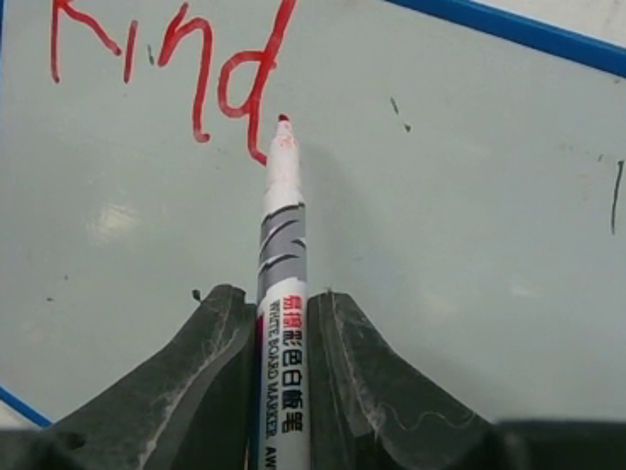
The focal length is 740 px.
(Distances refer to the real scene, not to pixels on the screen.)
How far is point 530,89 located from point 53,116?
0.163 metres

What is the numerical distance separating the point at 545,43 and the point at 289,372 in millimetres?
105

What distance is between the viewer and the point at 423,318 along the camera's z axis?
8.38 inches

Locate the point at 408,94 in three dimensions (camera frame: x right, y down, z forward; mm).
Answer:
(25, -37, 196)

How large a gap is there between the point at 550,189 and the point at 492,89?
2.9 cm

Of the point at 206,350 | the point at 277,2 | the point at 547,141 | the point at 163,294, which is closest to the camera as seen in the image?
the point at 206,350

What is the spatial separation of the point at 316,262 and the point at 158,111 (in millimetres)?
71

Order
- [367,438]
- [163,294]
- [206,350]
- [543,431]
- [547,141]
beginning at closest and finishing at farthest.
[543,431] → [367,438] → [206,350] → [547,141] → [163,294]

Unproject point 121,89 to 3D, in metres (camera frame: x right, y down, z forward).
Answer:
(-0.063, -0.048, 0.240)

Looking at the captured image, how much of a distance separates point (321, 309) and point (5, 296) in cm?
20.9

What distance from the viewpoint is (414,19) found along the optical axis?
0.190 meters

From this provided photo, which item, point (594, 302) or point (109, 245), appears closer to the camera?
point (594, 302)

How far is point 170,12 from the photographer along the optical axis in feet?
0.731

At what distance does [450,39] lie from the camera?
0.612ft

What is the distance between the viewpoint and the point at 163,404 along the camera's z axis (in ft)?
0.275

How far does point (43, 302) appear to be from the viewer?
28.5 cm

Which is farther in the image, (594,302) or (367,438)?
(594,302)

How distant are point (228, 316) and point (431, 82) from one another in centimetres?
9.9

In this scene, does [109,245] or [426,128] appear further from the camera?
[109,245]

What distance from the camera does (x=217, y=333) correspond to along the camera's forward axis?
11.2 cm

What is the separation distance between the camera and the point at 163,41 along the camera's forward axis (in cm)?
22.7

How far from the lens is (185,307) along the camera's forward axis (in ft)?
0.829

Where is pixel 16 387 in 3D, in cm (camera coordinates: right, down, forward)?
(-12.4, 6.4, 30.6)
